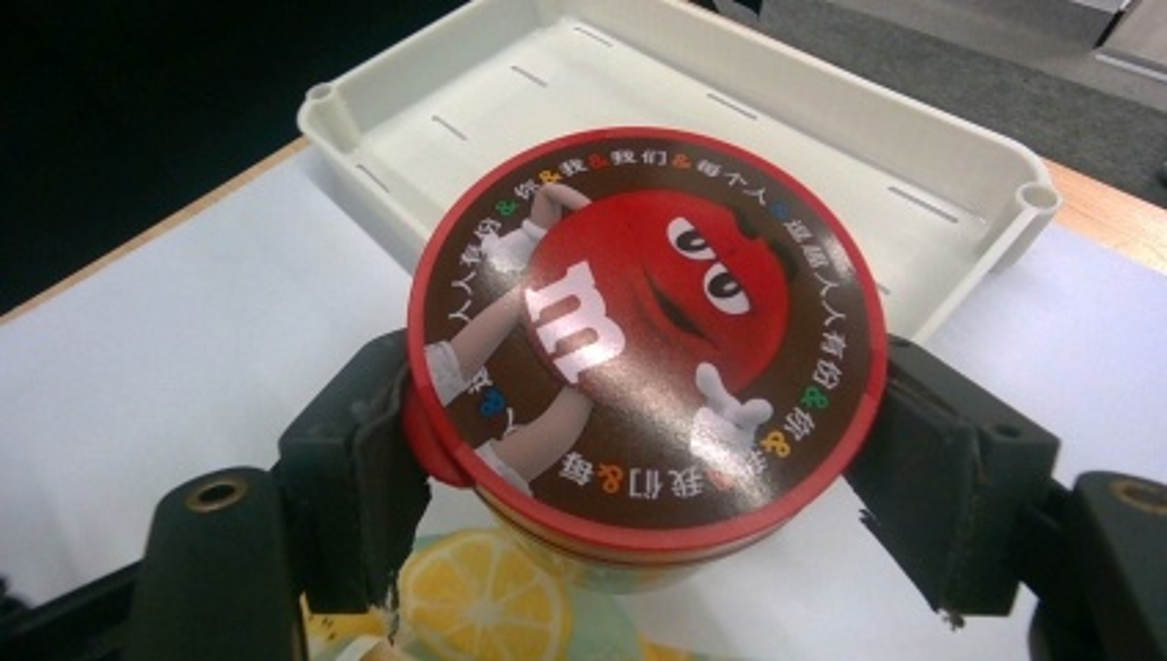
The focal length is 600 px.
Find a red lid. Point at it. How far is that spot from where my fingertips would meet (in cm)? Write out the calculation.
Where the fingertips would meet: pixel (629, 364), depth ≈ 11.2 cm
Red lid: pixel (650, 340), depth ≈ 8.1 cm
Forward = object depth - fingertip depth = 8.1 - 11.2 = -3.1 cm
Right of the fingertips ≈ 0.0 cm
Down from the fingertips ≈ -0.5 cm
Total distance = √(forward² + right² + down²) = √((-3.1)² + 0.0² + (-0.5)²) = 3.1 cm
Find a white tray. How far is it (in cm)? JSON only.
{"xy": [524, 72], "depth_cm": 37.8}
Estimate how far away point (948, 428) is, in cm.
7.2
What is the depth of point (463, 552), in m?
0.17
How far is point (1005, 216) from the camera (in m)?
0.24
